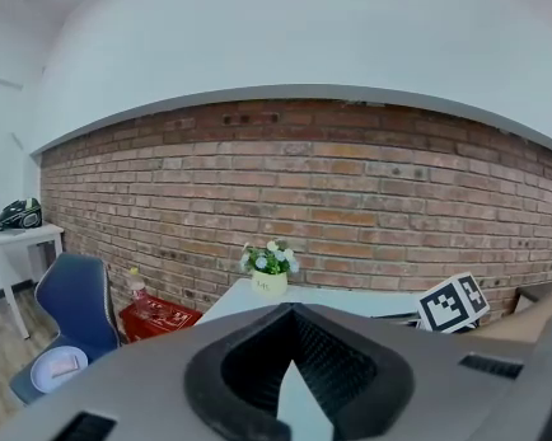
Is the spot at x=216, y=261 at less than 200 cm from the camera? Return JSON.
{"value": true}
